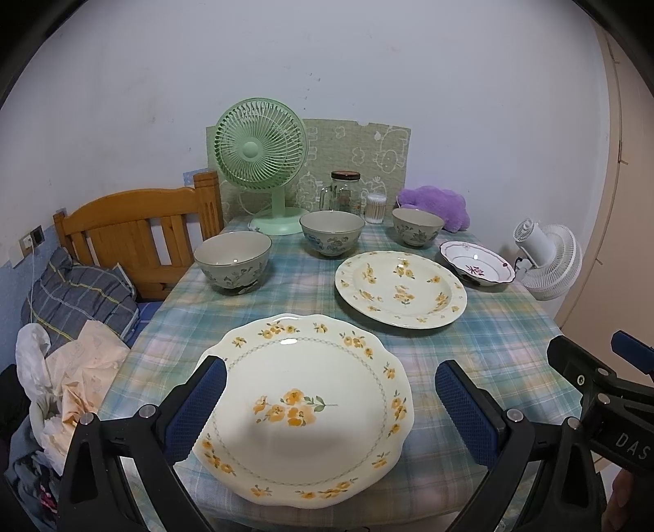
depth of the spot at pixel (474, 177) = 65.6 cm
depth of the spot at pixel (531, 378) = 24.3 cm
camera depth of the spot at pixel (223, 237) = 40.2 cm
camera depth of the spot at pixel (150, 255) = 75.7 cm
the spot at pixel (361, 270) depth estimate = 41.1 cm
